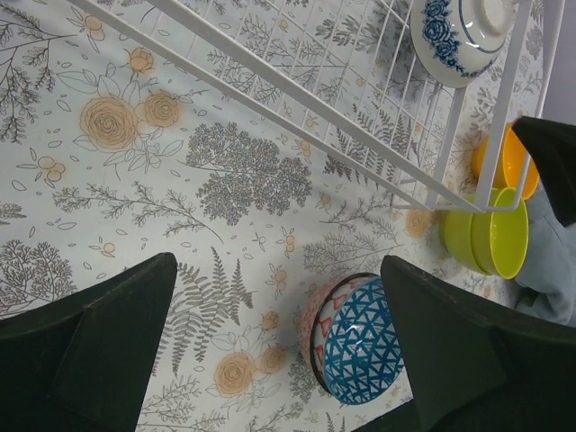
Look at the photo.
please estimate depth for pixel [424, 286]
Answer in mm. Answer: Close to 106 mm.
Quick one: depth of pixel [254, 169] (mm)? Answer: It's 327 mm away.
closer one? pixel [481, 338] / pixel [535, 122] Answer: Pixel [481, 338] is closer to the camera.
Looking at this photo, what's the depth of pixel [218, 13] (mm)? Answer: 303 mm, roughly.
